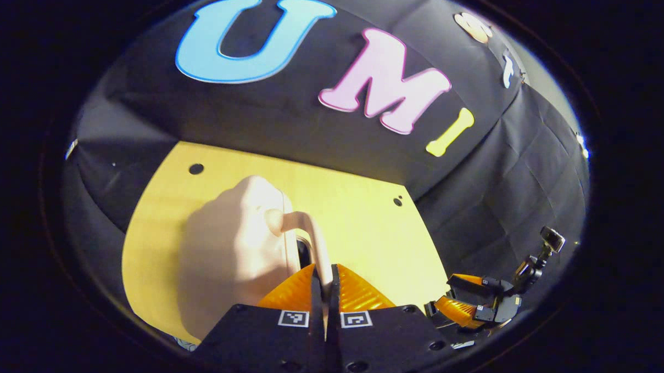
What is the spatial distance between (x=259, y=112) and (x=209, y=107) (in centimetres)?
15.9

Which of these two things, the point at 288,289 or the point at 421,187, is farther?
the point at 421,187

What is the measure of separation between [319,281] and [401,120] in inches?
22.12

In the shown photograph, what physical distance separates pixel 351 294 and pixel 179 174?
66.3cm

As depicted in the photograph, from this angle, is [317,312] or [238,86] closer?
[317,312]

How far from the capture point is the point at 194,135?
1.466 ft

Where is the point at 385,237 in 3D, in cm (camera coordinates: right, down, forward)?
(19.9, 21.3, 61.3)

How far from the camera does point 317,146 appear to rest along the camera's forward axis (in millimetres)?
574

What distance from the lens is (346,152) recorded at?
0.614 meters

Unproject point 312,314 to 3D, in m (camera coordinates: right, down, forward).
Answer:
(-0.010, 0.073, 0.066)

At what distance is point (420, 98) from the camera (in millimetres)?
433

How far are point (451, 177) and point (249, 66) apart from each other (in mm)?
1162

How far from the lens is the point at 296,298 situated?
0.082m

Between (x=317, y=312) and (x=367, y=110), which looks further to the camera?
(x=367, y=110)

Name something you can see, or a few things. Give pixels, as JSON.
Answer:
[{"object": "suitcase lid", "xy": [234, 249]}]

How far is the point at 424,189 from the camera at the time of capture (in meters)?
0.927

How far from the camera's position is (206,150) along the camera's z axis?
0.530 metres

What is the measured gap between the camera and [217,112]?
15.35 inches
